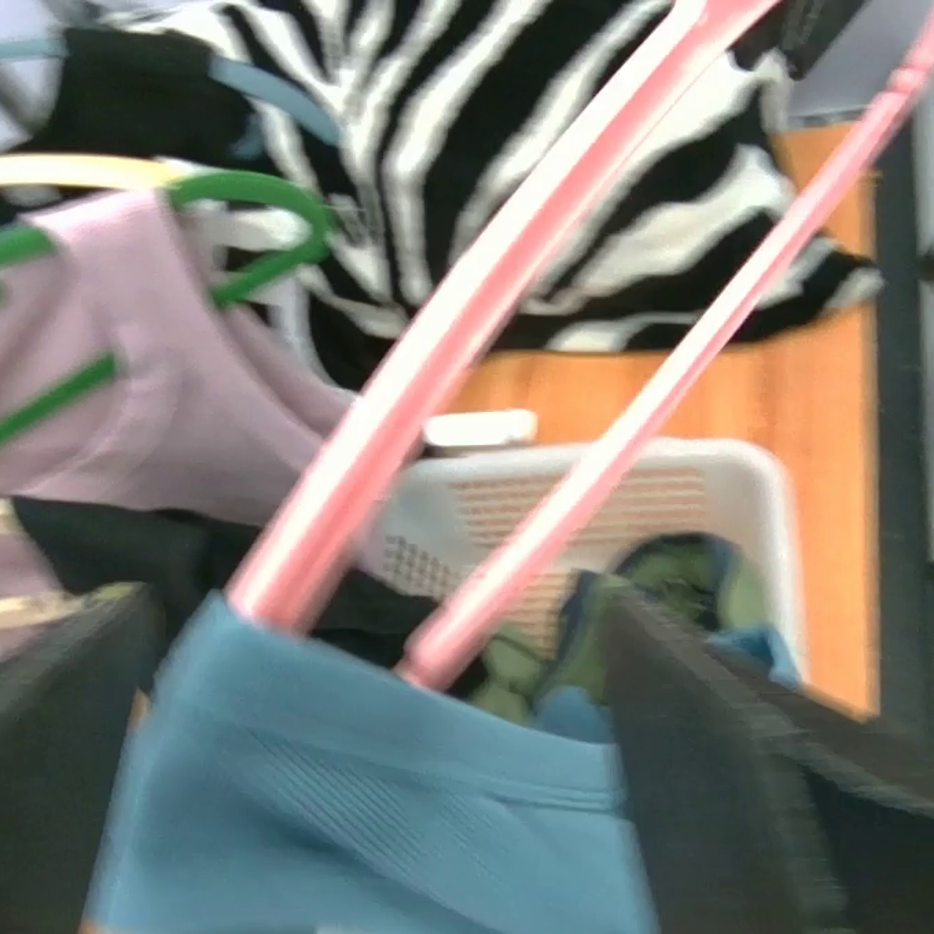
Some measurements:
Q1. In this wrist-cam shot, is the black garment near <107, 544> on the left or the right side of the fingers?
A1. For the black garment near <107, 544>, it's left.

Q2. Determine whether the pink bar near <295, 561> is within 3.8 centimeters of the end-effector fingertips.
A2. yes

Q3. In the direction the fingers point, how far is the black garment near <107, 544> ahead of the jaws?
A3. About 13.8 centimeters, forward only.

